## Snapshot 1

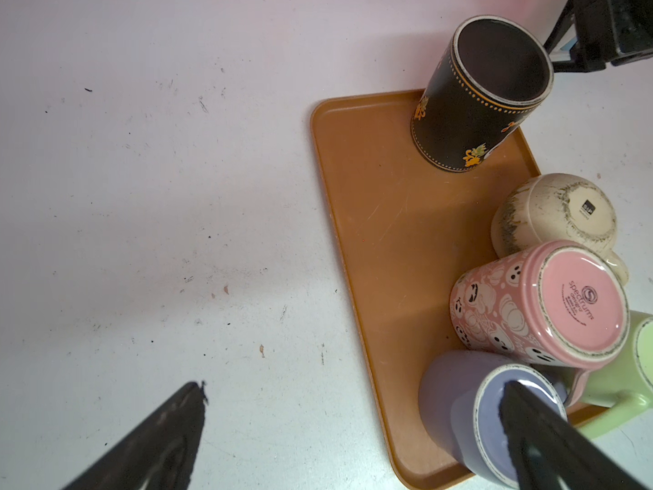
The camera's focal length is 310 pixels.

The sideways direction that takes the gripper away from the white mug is left.
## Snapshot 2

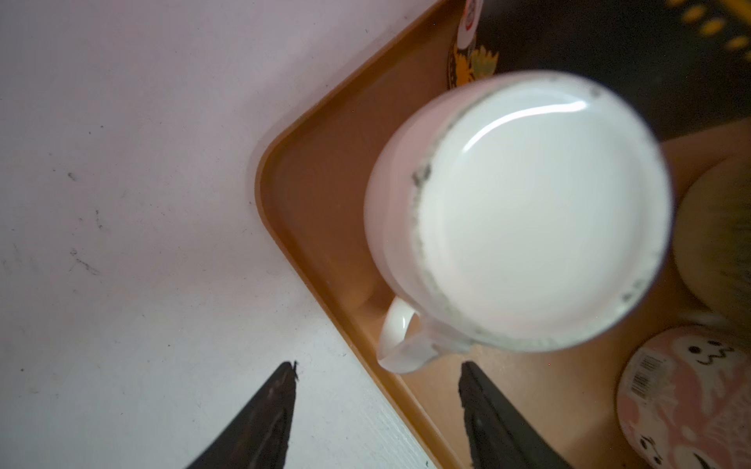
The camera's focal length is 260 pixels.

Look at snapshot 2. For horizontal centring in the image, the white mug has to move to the left.
